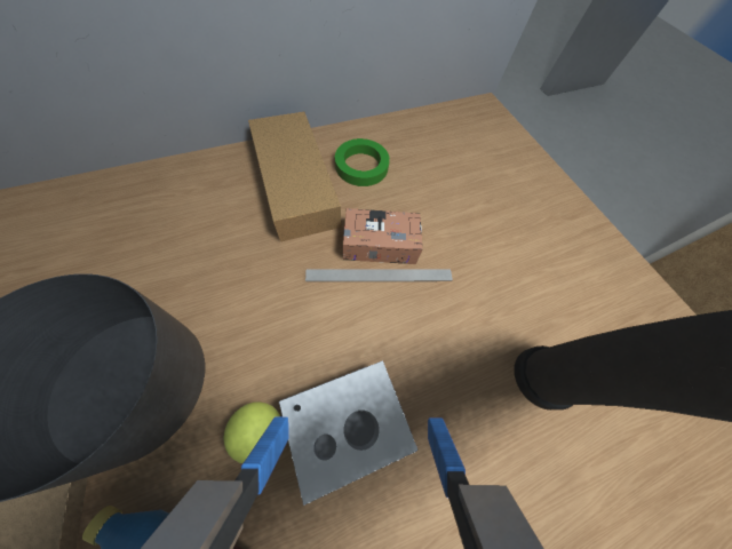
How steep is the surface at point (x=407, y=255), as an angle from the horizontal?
90 degrees

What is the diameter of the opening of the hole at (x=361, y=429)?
0.041 meters

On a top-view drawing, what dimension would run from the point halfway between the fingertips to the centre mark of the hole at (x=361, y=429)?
0.014 meters

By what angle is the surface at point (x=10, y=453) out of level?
86 degrees

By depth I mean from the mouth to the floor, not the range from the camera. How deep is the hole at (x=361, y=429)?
0.053 meters

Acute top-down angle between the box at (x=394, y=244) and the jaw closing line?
1 degree

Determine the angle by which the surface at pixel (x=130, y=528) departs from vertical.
47 degrees

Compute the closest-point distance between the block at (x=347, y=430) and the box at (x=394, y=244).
0.181 meters

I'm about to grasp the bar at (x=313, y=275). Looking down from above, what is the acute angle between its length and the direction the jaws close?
2 degrees

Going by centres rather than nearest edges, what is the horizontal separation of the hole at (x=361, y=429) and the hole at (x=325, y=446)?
0.044 meters

